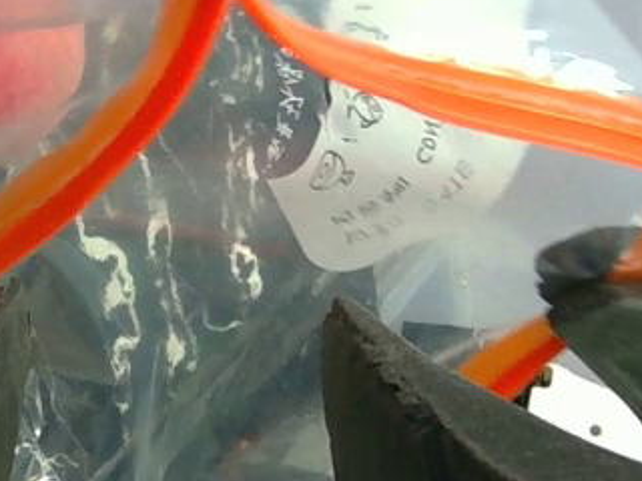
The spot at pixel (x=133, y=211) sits 16.7 inches from the camera.
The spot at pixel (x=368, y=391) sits 4.4 inches from the camera.
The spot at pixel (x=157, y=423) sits 18.1 inches from the camera.
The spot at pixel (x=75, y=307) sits 15.7 inches from the camera.
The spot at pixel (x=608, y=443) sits 19.6 inches from the camera.
